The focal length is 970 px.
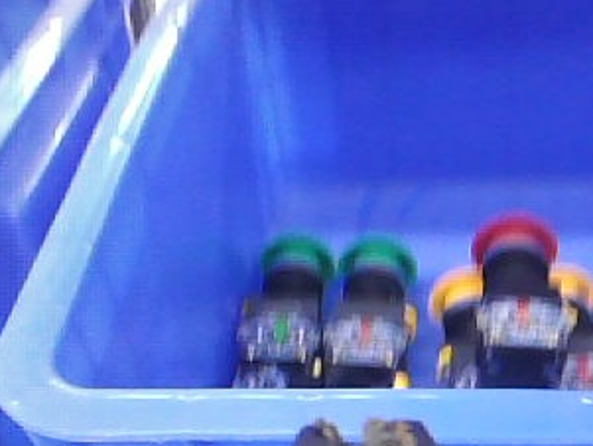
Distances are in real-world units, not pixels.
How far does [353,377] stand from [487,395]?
7.61 inches

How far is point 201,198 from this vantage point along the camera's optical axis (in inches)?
15.48

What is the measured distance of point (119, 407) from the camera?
0.23 m

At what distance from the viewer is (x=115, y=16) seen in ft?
1.46

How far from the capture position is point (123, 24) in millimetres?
453

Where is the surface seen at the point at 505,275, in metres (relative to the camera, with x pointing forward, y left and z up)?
(0.424, -0.092, -0.023)

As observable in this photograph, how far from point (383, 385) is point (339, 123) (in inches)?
6.45

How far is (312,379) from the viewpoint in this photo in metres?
0.41

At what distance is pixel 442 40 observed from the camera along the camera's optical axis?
1.581 ft

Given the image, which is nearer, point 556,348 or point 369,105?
point 556,348

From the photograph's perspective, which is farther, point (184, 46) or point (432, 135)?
point (432, 135)

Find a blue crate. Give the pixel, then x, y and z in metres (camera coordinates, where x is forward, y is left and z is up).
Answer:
[515,409], at (0.215, -0.049, -0.042)

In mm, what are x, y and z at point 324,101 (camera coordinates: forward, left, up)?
(507, -14, 63)

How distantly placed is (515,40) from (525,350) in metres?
0.17

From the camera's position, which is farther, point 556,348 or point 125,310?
point 556,348

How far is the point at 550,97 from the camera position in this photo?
488 millimetres

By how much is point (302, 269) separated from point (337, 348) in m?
0.05

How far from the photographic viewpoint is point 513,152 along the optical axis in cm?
51.0
